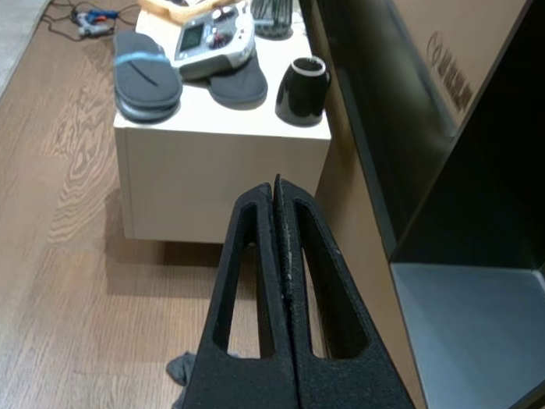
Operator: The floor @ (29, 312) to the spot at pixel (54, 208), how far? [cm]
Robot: about 29.9 cm
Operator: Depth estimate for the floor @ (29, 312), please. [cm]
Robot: about 98.3 cm
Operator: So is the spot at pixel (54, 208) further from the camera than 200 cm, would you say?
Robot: no
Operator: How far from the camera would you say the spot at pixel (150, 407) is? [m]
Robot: about 0.895 m
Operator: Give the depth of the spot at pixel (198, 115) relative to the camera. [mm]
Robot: about 869 mm
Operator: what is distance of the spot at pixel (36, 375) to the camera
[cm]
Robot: about 89.7 cm
